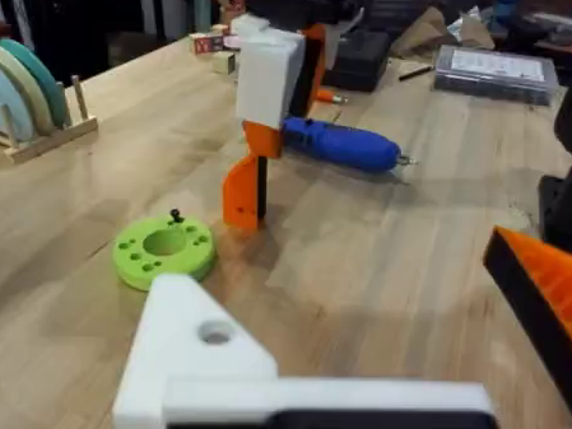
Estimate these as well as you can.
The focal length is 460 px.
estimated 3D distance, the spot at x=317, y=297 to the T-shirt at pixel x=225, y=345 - Not in this picture
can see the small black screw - YES
